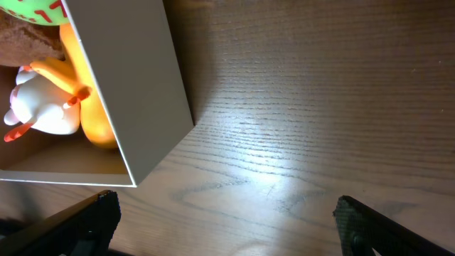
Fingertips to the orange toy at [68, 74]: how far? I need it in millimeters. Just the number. 174
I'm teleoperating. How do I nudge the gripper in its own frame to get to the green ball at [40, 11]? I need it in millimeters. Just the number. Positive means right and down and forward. (-114, -77, 84)
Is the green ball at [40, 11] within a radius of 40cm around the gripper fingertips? yes
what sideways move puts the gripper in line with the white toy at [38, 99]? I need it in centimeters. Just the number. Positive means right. -15.5
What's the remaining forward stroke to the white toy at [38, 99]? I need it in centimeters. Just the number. 10.9
